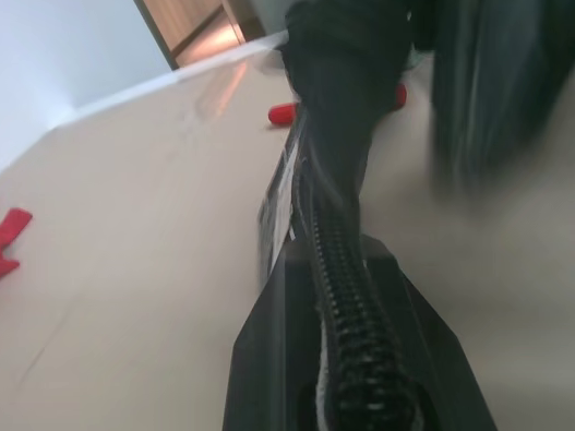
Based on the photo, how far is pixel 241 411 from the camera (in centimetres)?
5.8

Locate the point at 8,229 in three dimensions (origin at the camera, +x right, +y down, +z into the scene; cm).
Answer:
(-29.5, 1.5, 44.9)

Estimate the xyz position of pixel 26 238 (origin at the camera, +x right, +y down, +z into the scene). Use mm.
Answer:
(-266, 23, 435)

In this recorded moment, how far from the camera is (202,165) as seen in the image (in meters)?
0.395

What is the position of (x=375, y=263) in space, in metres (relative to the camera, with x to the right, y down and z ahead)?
(0.014, 0.008, 0.069)

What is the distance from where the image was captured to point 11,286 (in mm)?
363

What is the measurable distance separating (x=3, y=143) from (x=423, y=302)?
0.855 meters

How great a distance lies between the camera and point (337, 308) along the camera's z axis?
0.196 ft

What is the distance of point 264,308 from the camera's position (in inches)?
2.63

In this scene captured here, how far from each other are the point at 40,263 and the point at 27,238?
0.258 ft

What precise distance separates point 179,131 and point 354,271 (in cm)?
46.8

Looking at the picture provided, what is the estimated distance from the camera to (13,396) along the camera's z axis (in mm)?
243

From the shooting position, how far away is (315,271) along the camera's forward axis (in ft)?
0.216

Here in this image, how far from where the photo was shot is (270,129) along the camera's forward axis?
0.398m

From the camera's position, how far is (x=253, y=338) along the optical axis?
64 mm
